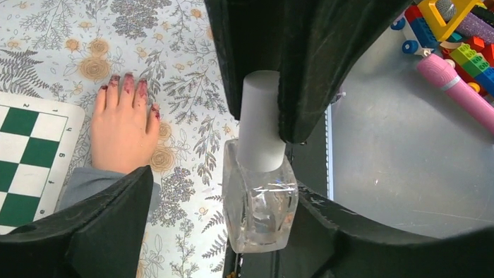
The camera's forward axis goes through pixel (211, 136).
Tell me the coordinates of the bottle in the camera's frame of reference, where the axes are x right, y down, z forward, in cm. (1.6, 1.4, 10.2)
